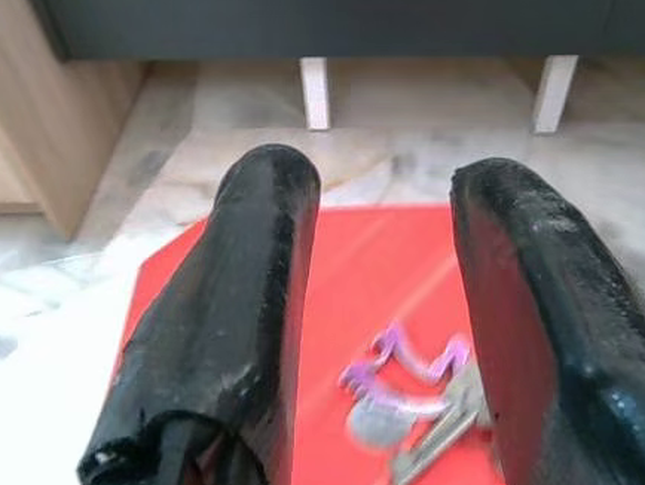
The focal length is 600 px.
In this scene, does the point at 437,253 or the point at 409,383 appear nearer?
the point at 409,383

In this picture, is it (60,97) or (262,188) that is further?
(60,97)

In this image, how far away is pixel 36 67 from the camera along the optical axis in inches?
33.31

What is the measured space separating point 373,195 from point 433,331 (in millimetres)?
680

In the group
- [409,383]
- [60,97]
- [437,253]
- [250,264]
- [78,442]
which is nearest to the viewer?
[250,264]

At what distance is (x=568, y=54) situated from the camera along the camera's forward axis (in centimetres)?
81.6

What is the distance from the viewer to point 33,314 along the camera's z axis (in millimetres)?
879

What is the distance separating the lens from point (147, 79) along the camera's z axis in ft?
4.012

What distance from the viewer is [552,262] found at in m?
0.064

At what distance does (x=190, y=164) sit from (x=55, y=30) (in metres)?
0.303

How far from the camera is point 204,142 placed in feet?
3.573

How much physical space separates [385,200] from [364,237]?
2.045ft

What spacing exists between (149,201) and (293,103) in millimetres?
339

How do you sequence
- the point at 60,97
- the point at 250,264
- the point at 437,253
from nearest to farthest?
the point at 250,264
the point at 437,253
the point at 60,97

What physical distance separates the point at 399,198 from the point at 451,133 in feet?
0.621

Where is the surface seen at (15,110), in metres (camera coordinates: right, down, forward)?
(-0.412, -0.178, 0.804)

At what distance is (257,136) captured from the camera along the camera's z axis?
3.571 ft

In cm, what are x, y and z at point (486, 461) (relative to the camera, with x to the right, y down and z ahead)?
(7.1, 9.4, 26.0)

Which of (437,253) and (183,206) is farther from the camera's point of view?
(183,206)

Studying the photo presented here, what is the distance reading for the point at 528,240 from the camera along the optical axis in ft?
0.223

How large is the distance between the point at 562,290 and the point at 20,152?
0.883 metres

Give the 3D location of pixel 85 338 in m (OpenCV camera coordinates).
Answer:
(-0.327, 0.131, 0.851)

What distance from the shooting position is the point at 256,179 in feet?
0.263
